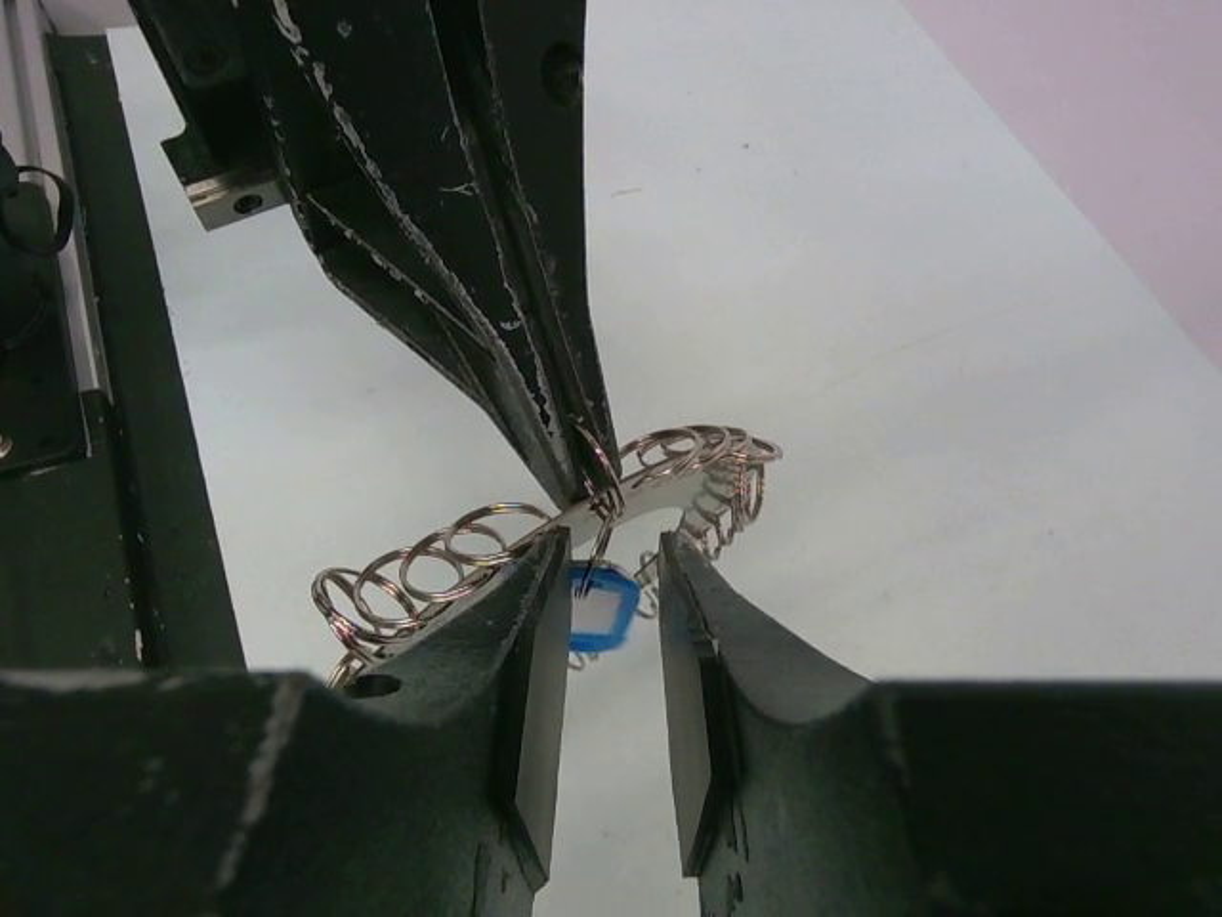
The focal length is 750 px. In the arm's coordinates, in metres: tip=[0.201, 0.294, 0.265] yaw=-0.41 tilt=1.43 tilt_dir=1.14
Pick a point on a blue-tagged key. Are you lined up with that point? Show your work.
Blue-tagged key: pixel (604, 612)
Going straight down, the gripper lands at: (607, 565)
Gap right in the image ~ 0.001 m
Gap up in the image ~ -0.007 m
Image right, in the arm's axes = (cos(yaw), sin(yaw)) = (cos(-0.41), sin(-0.41)) = (0.917, -0.399)
Image up, in the arm's axes = (-sin(yaw), cos(yaw)) = (0.399, 0.917)
Move = gap right * image right + gap up * image up = 0.001 * (0.917, -0.399) + (-0.007) * (0.399, 0.917) = (-0.002, -0.007) m
Target = tip + move = (0.201, 0.294) + (-0.002, -0.007) = (0.199, 0.287) m
Length of the move = sqrt((-0.002)**2 + (-0.007)**2) = 0.007 m
Lined up (within 0.02 m)? 0.007 < 0.02, so yes
